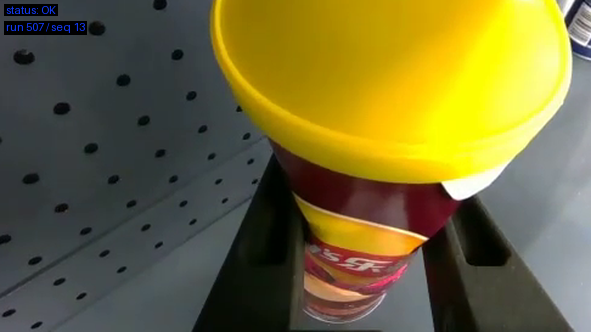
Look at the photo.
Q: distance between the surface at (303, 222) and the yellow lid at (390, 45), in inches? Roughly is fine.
2 inches.
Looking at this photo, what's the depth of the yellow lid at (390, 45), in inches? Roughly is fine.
2 inches.
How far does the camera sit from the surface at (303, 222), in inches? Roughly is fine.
3 inches.
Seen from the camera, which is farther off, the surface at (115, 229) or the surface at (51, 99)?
The surface at (115, 229).
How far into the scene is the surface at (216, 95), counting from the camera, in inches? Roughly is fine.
8 inches.
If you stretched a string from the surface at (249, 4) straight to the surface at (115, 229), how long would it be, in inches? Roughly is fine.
8 inches.
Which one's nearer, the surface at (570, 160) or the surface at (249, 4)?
The surface at (249, 4).
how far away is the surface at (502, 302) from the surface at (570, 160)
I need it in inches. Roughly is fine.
12 inches.
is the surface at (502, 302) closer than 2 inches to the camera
No.
